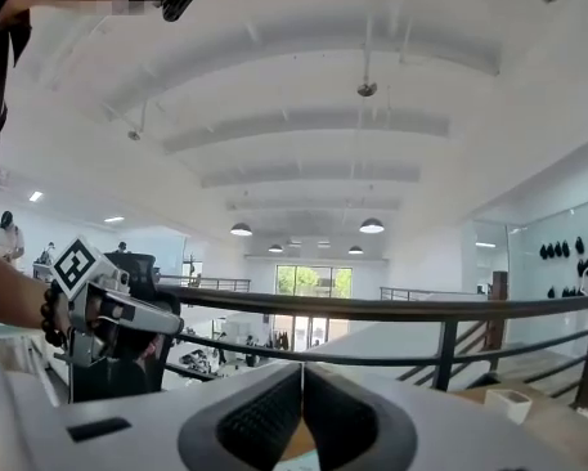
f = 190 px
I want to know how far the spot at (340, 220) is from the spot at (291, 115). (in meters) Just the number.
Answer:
3.906
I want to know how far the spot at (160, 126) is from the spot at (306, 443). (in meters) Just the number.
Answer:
4.667
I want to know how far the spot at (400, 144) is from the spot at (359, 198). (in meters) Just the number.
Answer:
2.294
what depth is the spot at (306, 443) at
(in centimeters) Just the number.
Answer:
26.2
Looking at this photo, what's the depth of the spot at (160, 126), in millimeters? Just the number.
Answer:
3157
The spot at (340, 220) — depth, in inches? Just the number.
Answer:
249.1
